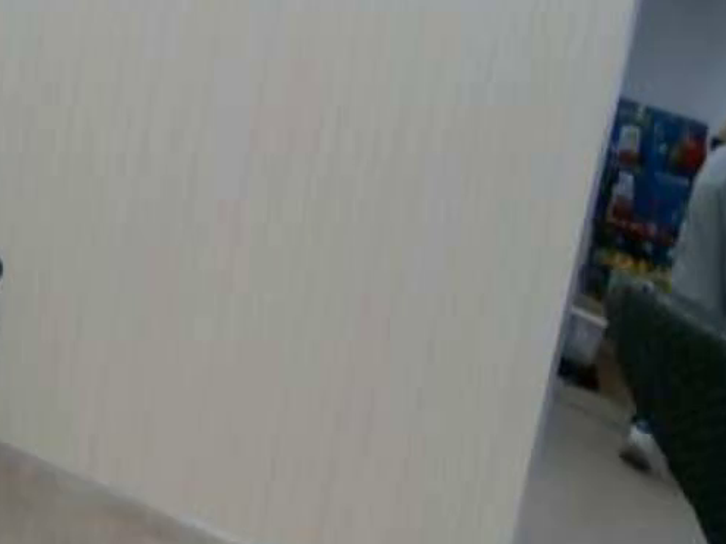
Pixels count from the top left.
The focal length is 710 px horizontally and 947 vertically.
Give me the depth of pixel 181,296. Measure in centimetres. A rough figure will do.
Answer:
Close to 122 centimetres.
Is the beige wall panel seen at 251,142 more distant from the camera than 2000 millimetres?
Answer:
No.
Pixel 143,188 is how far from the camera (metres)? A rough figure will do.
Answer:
1.20 metres.
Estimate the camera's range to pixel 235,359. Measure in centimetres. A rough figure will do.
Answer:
The depth is 122 centimetres.
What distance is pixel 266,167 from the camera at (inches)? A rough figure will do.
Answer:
It's about 47 inches away.
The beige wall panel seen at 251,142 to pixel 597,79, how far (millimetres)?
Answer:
Approximately 555 millimetres.
